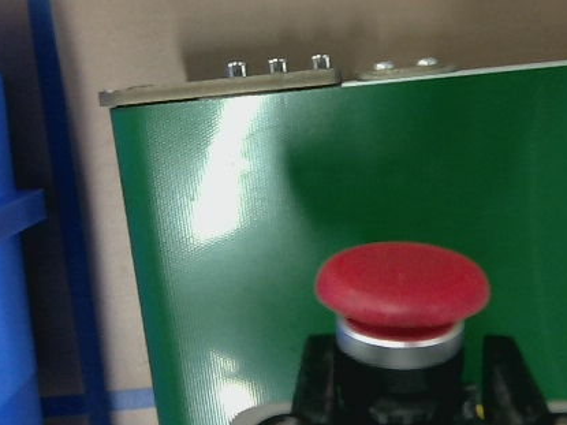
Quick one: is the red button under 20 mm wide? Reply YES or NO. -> NO
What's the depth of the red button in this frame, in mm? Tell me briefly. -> 145 mm, roughly.
